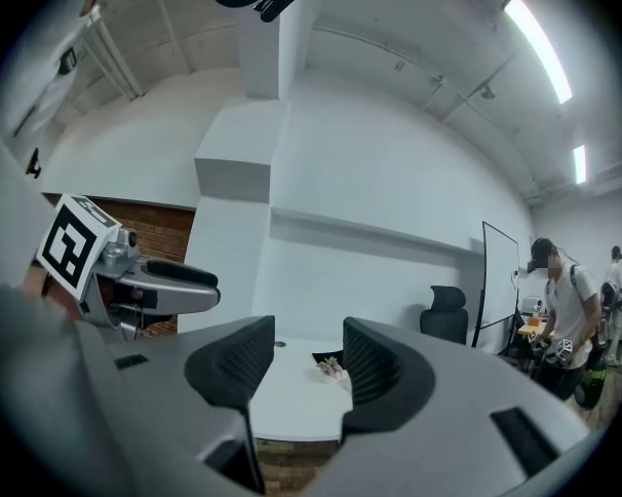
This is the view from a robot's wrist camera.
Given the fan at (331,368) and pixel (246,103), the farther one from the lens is pixel (246,103).
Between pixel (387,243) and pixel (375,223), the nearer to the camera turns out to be pixel (375,223).
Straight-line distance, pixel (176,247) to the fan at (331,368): 44.5 in.
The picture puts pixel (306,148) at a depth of 34.5 in.
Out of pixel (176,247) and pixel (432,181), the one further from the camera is pixel (432,181).
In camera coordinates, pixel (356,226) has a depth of 36.6 in.
